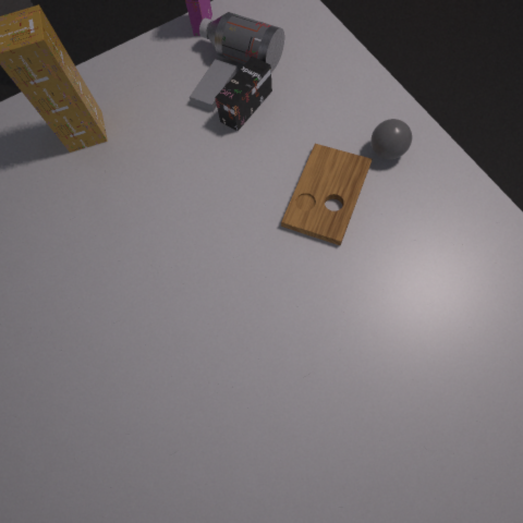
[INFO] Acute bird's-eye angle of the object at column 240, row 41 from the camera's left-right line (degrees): 28 deg
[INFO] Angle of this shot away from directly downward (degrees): 22 deg
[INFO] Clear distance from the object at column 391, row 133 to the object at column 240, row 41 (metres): 0.209 m
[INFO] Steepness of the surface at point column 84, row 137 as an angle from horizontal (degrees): 90 deg
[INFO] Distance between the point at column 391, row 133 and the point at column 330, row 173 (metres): 0.098 m
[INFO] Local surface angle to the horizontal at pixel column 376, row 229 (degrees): 0 deg
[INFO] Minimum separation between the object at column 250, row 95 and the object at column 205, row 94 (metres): 0.023 m
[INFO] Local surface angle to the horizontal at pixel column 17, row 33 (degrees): 0 deg
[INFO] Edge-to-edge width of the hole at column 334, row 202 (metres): 0.027 m
